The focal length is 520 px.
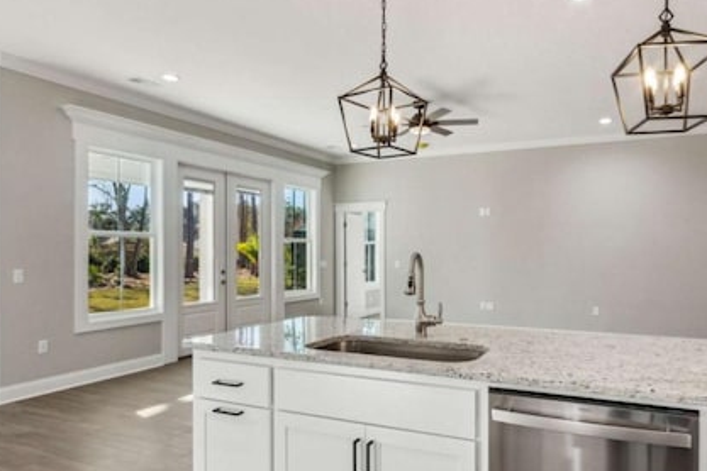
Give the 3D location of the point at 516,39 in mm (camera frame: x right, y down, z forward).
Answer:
(1195, -1423, 3660)

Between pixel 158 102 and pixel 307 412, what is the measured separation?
463cm

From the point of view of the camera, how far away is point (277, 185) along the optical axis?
738 centimetres

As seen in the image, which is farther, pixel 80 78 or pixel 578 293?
pixel 578 293

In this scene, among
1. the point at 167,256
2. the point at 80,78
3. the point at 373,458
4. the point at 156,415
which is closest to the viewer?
the point at 373,458

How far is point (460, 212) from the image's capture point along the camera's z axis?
24.9 ft

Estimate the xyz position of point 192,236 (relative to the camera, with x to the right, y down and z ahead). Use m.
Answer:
(-1.85, 0.01, 6.29)

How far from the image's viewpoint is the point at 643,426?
134 cm

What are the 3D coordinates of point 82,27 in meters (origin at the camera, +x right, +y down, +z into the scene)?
(-1.85, -1.43, 3.81)

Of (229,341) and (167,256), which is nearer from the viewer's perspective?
(229,341)

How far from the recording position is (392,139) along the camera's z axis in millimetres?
2399

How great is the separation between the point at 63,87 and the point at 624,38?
4683 millimetres

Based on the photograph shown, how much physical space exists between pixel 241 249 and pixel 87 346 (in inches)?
89.2

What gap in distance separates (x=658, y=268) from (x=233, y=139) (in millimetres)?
5654

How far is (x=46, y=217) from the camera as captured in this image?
476cm

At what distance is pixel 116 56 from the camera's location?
4.35 metres

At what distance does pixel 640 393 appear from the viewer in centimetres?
135

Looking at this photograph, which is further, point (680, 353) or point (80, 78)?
point (80, 78)

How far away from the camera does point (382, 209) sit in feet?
27.0

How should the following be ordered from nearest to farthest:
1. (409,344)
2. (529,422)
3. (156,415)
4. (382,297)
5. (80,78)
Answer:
(529,422)
(409,344)
(156,415)
(80,78)
(382,297)

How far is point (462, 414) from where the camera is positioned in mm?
1621

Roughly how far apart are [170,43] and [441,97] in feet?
8.31

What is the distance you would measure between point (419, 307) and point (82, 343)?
386cm
